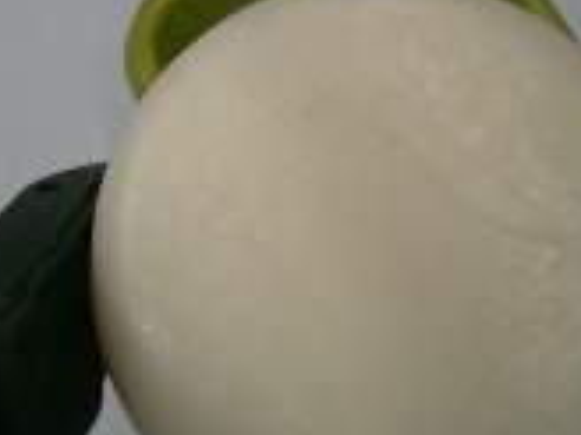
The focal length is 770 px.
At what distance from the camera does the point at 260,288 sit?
73mm

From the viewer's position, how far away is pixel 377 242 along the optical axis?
7.3 centimetres

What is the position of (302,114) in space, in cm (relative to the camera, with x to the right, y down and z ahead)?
(0.1, -1.0, 7.5)

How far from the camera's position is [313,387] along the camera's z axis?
7.1cm

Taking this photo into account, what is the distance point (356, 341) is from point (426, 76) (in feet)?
0.09

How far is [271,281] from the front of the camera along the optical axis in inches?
2.87

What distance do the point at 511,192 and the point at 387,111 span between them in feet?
0.05

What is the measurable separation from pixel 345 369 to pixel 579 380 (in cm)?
2.1

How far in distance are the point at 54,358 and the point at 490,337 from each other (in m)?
0.04

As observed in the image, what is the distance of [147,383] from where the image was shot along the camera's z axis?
75 mm

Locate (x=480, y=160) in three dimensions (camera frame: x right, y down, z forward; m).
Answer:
(0.018, -0.006, 0.073)

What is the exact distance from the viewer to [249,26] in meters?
0.08

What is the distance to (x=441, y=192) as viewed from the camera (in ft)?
0.24

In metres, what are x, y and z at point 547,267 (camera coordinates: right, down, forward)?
(0.024, 0.005, 0.072)

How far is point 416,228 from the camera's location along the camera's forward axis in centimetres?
7.3

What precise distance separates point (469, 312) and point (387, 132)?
0.02m

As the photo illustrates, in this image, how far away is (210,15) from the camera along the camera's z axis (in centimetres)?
18.2

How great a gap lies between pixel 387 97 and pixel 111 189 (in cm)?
2.9
